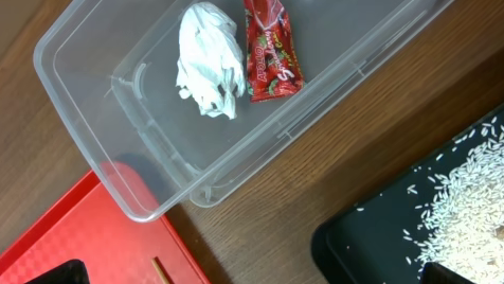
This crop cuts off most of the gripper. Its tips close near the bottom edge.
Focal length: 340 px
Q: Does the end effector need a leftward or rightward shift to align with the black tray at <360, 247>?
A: Should be right.
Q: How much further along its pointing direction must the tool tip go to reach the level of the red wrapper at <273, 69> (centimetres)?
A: Looks like 23.3 cm.
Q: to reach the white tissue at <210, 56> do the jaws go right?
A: no
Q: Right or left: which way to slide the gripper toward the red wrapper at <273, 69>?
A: It's right for the red wrapper at <273, 69>.
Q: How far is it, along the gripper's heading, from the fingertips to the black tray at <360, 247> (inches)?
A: Around 6.8 in forward.
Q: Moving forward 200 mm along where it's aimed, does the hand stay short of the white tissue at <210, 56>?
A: yes
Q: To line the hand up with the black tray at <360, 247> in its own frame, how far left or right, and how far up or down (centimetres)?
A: Go 9.5 cm right and 13.4 cm down.
